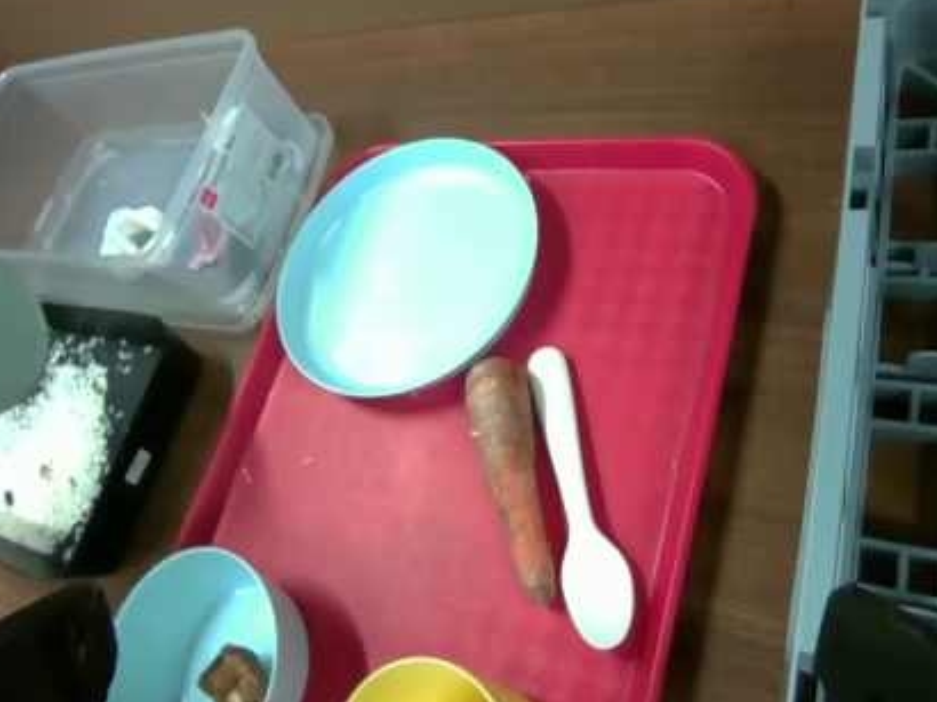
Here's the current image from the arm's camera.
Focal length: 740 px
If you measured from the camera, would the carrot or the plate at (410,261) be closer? carrot
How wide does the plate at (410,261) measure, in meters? 0.185
